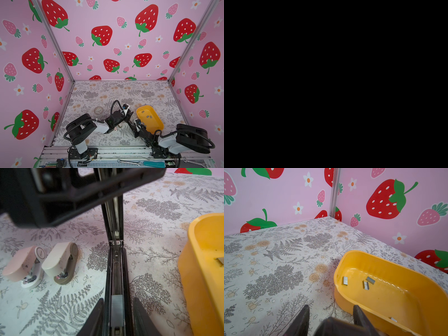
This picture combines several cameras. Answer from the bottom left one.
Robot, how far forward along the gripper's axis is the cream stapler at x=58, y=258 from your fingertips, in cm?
5.1 centimetres from the fingertips.

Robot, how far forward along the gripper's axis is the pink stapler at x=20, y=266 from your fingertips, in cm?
4.3 centimetres from the fingertips.

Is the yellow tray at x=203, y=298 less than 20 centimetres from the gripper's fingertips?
yes

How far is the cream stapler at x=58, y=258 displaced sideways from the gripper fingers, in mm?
82 millimetres left, more or less.

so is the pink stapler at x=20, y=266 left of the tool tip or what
yes

